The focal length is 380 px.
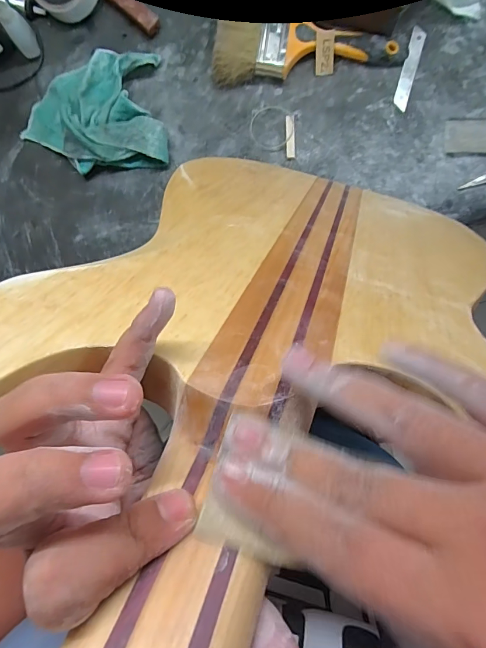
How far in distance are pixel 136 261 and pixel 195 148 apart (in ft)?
1.048

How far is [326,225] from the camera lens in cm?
33.4

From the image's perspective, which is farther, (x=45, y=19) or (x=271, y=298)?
(x=45, y=19)

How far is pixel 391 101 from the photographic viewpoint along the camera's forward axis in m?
0.477

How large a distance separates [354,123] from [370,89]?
0.152 ft

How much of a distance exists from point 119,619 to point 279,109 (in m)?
0.522

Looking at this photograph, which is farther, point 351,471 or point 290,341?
point 290,341

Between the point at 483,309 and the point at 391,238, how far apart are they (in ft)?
5.423

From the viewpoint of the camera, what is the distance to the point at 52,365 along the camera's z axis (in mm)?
159

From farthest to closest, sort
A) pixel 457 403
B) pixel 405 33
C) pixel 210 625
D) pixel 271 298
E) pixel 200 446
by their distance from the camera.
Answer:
pixel 405 33 → pixel 271 298 → pixel 200 446 → pixel 457 403 → pixel 210 625

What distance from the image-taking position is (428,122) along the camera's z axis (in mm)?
474

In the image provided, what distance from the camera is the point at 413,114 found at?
47.6 centimetres

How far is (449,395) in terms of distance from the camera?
132 mm

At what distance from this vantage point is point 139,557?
0.112 m

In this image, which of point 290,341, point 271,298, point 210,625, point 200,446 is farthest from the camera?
point 271,298

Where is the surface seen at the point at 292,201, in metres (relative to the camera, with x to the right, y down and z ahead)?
(0.049, -0.121, 0.373)

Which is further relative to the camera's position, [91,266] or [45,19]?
[45,19]

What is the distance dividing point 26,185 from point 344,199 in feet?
1.305

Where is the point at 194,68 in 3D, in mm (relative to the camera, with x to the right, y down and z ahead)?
(-62, -325, 480)

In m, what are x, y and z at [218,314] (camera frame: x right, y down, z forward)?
(-0.013, -0.005, 0.203)

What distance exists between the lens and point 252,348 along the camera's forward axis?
18.5 centimetres

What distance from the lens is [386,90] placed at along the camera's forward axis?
1.566ft

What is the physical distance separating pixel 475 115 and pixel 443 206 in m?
0.117
